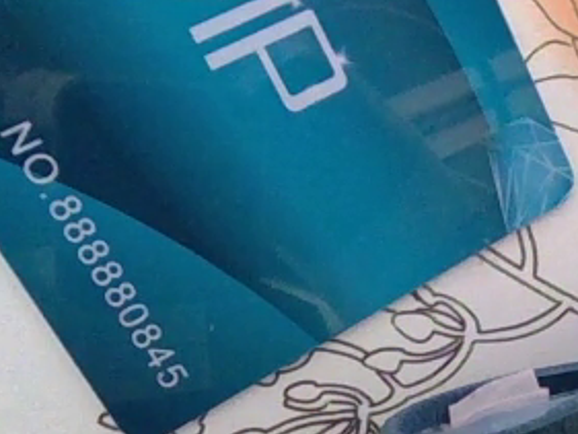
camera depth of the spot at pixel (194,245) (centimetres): 9.0
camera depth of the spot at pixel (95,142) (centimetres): 8.9
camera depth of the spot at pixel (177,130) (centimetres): 9.0
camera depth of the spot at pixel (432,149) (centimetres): 9.4
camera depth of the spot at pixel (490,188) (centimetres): 9.5
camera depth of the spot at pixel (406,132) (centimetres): 9.3
